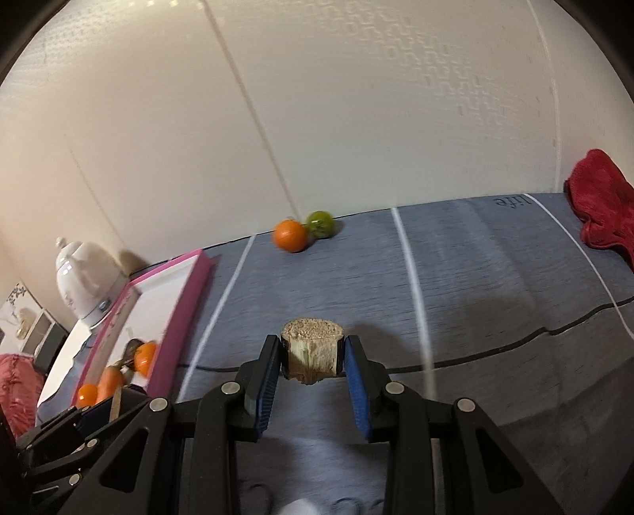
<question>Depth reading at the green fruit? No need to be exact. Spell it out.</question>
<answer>ten inches</answer>
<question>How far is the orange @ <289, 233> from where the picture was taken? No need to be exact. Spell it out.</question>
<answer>ten inches</answer>
